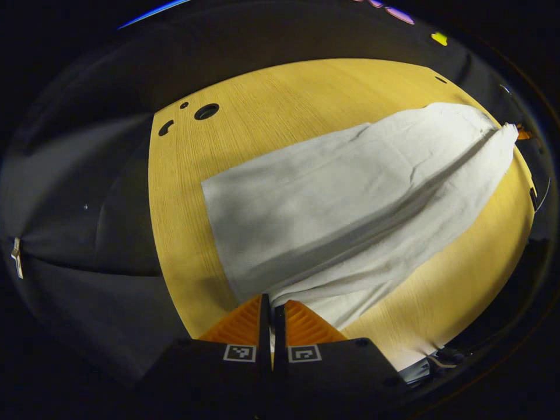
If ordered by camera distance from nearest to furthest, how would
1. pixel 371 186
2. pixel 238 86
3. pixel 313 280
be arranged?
pixel 313 280, pixel 371 186, pixel 238 86

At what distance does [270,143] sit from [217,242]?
17.0cm

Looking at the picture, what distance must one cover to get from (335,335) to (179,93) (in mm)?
554

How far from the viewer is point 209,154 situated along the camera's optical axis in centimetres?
26.0

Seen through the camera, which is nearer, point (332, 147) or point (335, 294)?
point (335, 294)

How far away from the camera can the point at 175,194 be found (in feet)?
0.79

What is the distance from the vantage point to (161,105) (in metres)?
0.34

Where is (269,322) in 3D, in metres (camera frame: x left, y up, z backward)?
(0.006, -0.079, -0.096)

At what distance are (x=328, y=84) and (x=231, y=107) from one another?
0.689 feet

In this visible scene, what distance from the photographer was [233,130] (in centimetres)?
27.4

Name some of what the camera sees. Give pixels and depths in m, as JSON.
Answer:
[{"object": "light wooden table", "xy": [275, 110], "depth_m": 0.281}]

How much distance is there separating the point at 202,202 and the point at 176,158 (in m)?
0.12

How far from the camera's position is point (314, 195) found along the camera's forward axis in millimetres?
214

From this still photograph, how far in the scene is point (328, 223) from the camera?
199mm

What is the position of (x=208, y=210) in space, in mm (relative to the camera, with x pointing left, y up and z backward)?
(91, -1, -224)

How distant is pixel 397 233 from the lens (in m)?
0.17

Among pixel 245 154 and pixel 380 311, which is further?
pixel 245 154

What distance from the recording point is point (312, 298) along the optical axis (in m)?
0.15
